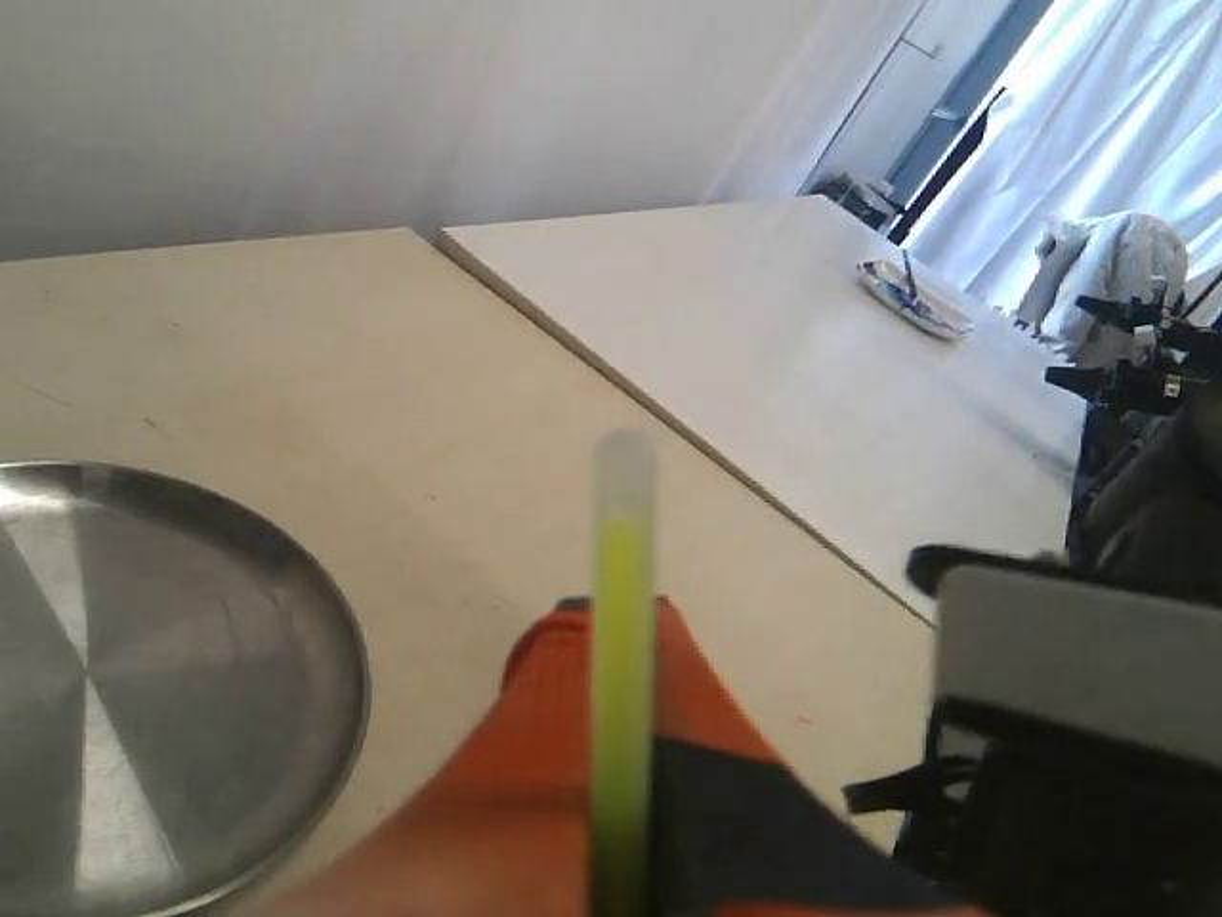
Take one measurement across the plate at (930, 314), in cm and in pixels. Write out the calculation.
Real size: about 21.9 cm
Opposite edges: (860, 263), (966, 334)
Size in the image = sqrt((966 - 860)^2 + (334 - 263)^2) = 128 px
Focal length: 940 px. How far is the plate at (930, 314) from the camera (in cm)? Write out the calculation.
Distance from the camera = focal length * real size / size in the image = 940 * 21.9 / 128 = 160.8 cm
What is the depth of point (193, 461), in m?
0.540
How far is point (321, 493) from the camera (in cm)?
57.1
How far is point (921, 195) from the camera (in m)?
3.103
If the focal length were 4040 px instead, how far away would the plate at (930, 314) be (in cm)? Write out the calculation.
Distance from the camera = focal length * real size / size in the image = 4040 * 21.9 / 128 = 691.2 cm
